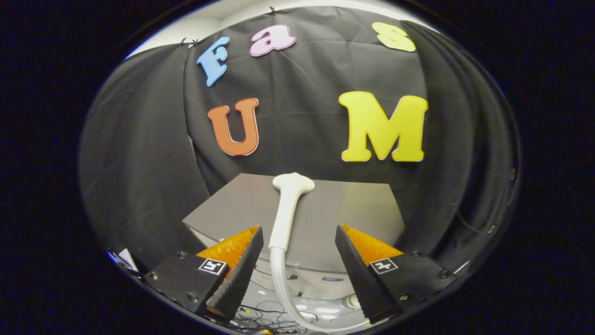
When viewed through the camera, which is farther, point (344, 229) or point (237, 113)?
point (237, 113)

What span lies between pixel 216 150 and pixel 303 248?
65.2 centimetres

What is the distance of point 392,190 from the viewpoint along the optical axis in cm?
53.7

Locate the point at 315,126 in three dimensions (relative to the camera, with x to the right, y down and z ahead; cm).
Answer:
(4.9, -17.6, 51.8)

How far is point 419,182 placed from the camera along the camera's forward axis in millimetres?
483

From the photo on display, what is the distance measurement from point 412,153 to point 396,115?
0.572 feet

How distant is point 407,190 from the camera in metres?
0.514

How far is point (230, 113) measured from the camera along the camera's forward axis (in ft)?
1.827

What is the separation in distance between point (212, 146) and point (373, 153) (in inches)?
28.07

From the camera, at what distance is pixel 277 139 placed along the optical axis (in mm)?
566

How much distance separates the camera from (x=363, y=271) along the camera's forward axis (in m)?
0.067

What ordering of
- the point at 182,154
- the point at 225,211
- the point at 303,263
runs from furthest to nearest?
the point at 182,154 → the point at 225,211 → the point at 303,263

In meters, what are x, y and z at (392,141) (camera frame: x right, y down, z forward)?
(0.316, -0.112, 0.447)

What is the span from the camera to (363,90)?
40.5 cm

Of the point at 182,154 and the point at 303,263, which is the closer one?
the point at 303,263

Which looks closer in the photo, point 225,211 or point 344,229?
point 344,229

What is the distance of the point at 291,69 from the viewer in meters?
0.427

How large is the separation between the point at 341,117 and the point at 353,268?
503 mm

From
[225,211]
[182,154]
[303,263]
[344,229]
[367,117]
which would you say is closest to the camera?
[344,229]

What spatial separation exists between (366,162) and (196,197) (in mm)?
858

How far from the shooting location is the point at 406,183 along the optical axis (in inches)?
19.80

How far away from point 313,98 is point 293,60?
0.668ft

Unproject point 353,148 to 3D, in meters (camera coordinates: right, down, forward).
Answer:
(0.185, -0.085, 0.506)
